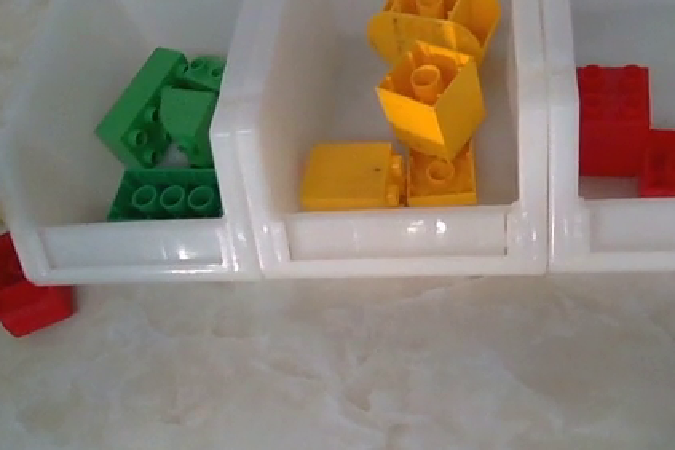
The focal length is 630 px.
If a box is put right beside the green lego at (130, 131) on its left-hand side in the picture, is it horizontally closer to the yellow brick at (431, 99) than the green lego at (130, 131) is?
no
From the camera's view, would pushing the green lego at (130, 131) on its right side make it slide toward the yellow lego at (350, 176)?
no
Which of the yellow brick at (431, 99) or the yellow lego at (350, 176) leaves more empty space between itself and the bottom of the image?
the yellow brick
